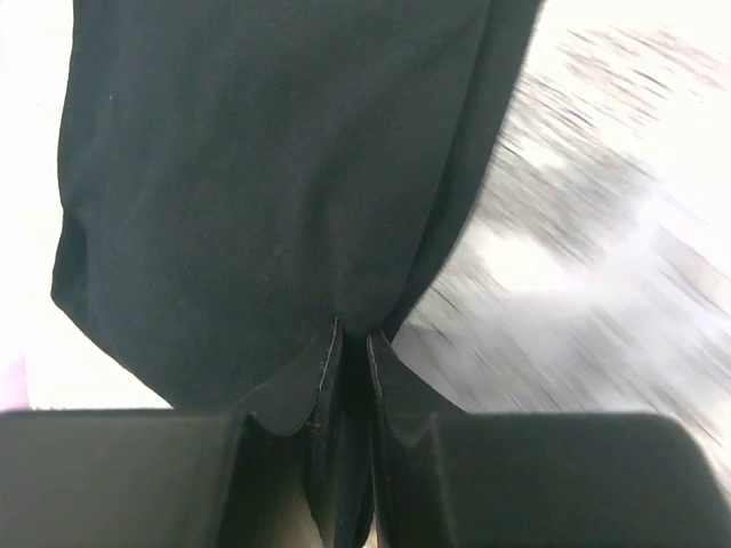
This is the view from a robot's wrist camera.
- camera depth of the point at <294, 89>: 17.0cm.
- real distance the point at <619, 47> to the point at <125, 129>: 24.0cm.
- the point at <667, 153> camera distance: 10.2cm.
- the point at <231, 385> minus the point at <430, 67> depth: 6.2cm.
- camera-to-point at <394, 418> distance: 7.0cm.
